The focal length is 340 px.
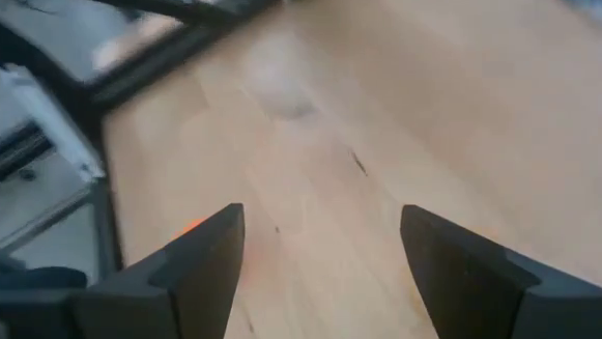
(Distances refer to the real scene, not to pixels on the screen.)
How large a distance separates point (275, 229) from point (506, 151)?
0.620 feet

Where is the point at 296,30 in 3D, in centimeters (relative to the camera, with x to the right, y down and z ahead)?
(-0.5, -17.1, 41.2)

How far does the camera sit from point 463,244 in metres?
0.078

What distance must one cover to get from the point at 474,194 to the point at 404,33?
190mm

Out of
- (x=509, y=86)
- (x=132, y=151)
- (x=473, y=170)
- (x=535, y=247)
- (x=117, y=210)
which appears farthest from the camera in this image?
(x=132, y=151)

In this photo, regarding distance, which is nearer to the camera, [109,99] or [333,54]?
[333,54]

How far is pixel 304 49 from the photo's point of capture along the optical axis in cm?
38.9

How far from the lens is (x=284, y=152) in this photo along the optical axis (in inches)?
12.68

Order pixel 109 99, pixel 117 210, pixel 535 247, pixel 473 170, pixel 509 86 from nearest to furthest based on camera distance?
pixel 535 247
pixel 473 170
pixel 509 86
pixel 117 210
pixel 109 99

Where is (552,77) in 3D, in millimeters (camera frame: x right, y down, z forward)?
(202, -74, 268)

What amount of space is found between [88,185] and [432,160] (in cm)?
37.9

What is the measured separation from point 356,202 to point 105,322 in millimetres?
242

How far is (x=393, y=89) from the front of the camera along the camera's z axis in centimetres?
31.6

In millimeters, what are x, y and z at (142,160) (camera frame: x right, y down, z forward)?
(-184, -11, 388)

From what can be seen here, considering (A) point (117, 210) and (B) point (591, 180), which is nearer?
(B) point (591, 180)

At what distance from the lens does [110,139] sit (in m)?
0.430

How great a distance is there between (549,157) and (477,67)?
10.2 cm

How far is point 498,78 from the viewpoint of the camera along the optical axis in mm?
283

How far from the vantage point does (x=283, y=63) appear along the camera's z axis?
1.274 feet

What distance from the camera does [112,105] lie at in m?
0.460

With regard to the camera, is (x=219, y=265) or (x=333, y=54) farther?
(x=333, y=54)

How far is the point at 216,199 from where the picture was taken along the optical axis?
322 millimetres
